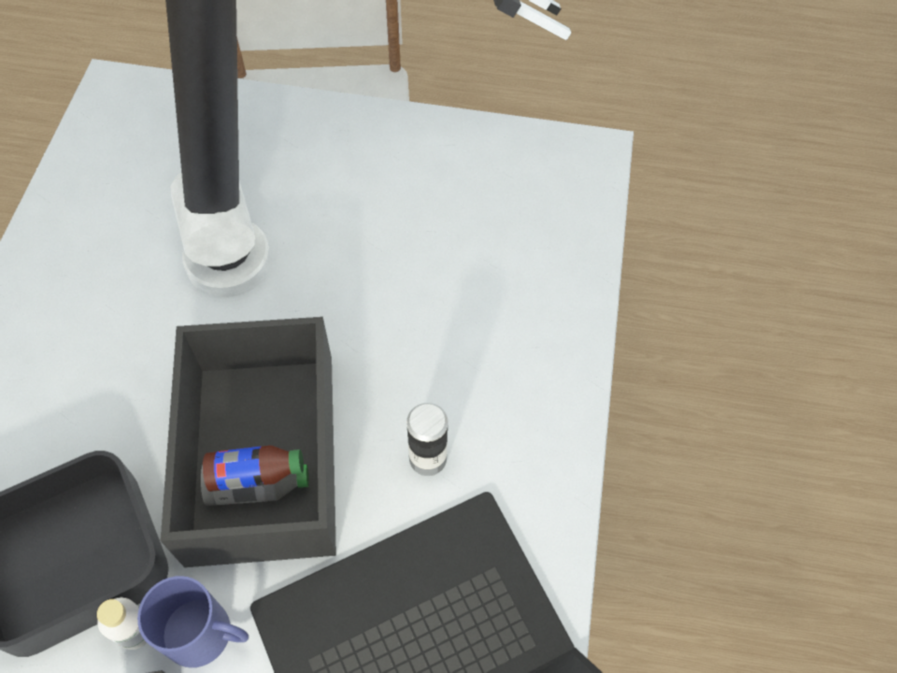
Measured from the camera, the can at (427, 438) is 1.14m away.
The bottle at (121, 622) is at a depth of 1.07m.
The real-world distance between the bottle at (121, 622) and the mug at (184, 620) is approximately 0.10m.
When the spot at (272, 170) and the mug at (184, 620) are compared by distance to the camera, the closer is the mug at (184, 620).
